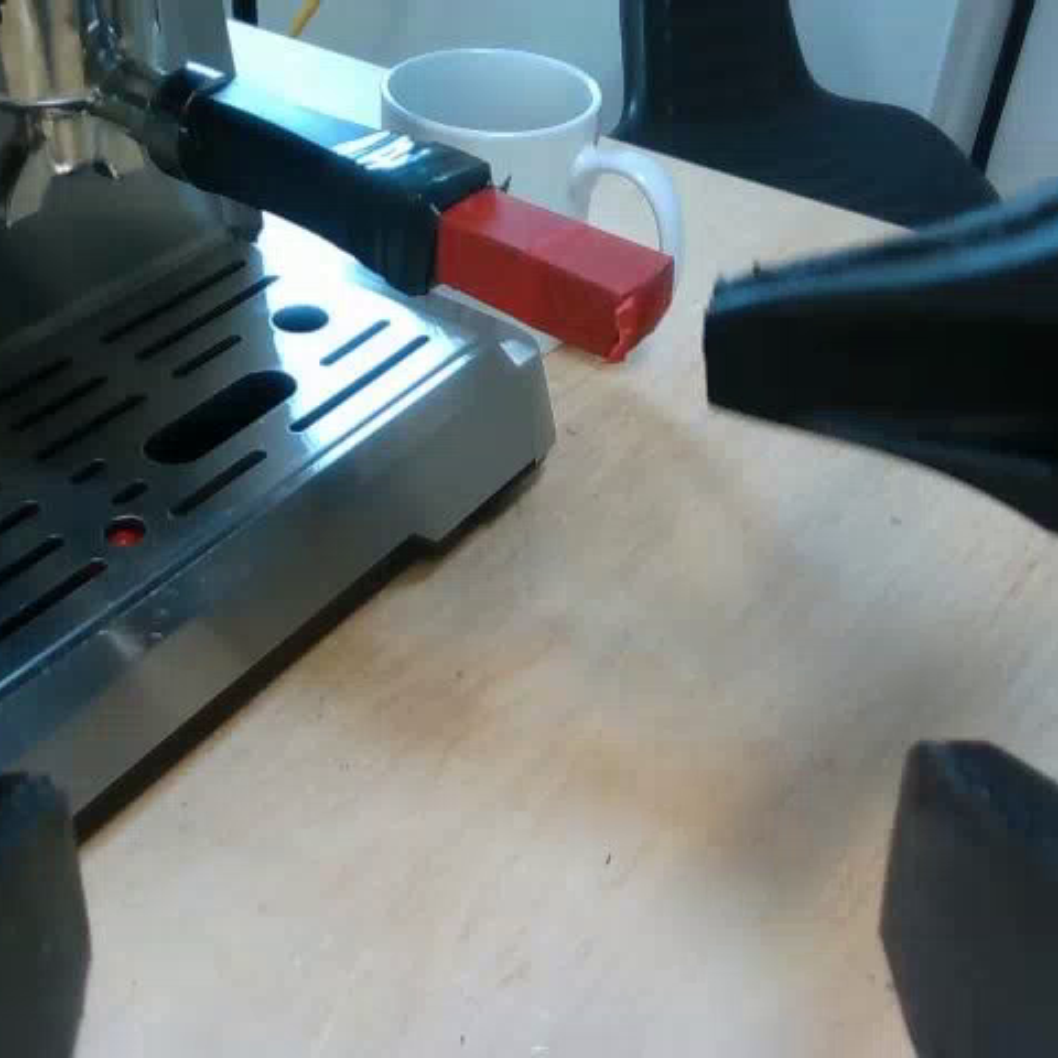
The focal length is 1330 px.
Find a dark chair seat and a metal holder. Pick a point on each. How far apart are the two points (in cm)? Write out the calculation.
Dark chair seat: pixel (779, 100), depth ≈ 104.7 cm
Metal holder: pixel (73, 100), depth ≈ 31.7 cm
Gap in the image plane ≈ 42.9 cm
Depth gap = 104.7 − 31.7 = 73.0 cm
Straight-line distance = √(gap in the image plane² + depth gap²) = √(42.9² + 73.0²) = 84.7 cm
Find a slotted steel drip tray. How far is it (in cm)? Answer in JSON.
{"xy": [51, 552], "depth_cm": 34.5}
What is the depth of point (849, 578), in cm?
43.5
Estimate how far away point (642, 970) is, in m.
0.323
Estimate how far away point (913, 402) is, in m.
0.237
